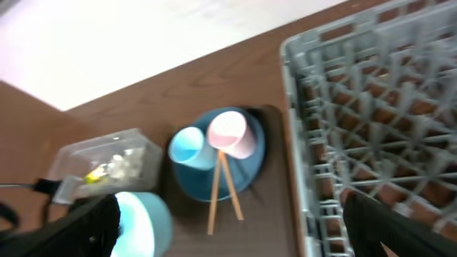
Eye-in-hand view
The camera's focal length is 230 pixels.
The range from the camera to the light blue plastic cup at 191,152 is 19.0 inches.
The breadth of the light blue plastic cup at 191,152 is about 3.8 inches.
